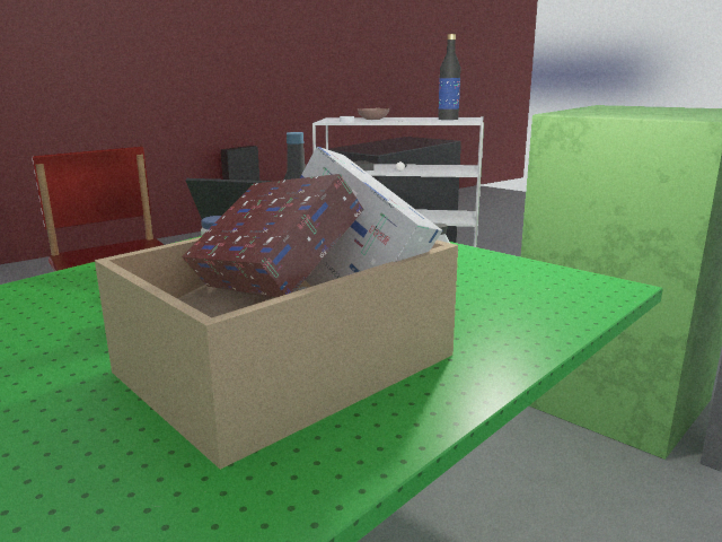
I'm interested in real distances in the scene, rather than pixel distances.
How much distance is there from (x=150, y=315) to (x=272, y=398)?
0.174m

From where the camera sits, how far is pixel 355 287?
0.734 m

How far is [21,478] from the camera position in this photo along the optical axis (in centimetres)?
63.4

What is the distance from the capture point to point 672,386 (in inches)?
71.41

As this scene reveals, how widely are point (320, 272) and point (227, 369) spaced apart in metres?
0.267

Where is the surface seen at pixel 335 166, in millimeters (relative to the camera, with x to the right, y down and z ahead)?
(-36, -147, 857)

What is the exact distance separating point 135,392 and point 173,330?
0.194 m

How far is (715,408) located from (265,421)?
159.7cm

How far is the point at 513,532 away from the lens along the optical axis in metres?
1.591

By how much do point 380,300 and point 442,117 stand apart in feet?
5.498

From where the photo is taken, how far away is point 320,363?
72.3 centimetres

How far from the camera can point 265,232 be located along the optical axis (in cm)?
76.5

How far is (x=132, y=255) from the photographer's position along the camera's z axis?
0.826 meters

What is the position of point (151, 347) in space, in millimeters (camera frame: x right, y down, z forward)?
(-253, 92, 721)

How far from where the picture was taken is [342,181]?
0.779 meters

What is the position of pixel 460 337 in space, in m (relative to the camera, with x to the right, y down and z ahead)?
(0.157, 0.105, 0.972)

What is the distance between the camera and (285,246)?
2.384 feet

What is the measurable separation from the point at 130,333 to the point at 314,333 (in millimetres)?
250
